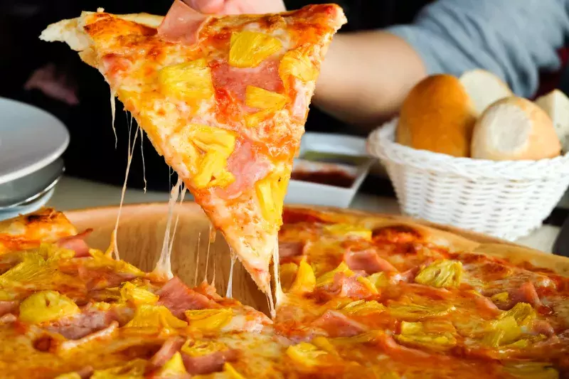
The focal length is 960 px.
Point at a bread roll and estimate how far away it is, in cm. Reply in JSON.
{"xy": [514, 132], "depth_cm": 67.8}
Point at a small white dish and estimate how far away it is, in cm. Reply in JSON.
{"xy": [328, 170], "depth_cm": 74.1}
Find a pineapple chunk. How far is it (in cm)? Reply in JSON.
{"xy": [418, 311], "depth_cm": 54.8}
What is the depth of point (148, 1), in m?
0.891
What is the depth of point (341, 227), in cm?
63.9
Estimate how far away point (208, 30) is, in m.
0.561
